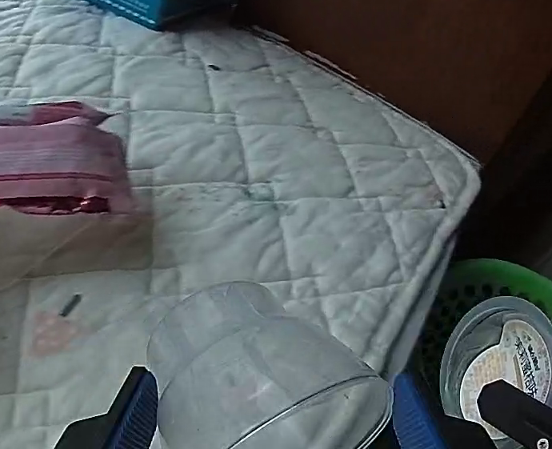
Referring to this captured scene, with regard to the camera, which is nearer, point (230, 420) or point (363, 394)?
point (230, 420)

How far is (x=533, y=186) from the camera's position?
758 mm

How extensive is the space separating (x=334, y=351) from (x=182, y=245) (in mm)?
157

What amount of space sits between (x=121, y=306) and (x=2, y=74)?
0.22 metres

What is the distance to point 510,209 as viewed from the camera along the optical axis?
2.626ft

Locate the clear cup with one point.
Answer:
(266, 401)

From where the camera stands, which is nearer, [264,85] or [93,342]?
[93,342]

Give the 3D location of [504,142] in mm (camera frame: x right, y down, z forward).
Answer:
(211, -78, 418)

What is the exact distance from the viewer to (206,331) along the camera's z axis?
5.24 inches

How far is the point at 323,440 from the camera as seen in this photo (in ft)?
0.45

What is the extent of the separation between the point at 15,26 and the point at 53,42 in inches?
1.95

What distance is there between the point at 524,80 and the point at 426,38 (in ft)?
0.31

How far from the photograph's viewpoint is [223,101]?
1.216ft

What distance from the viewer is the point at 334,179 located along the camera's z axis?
0.34 m

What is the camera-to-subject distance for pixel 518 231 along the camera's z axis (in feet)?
2.61

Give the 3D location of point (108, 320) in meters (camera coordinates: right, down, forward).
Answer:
(-0.080, 0.045, 0.222)

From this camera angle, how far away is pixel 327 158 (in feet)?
1.18

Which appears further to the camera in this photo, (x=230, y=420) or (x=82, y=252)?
(x=82, y=252)
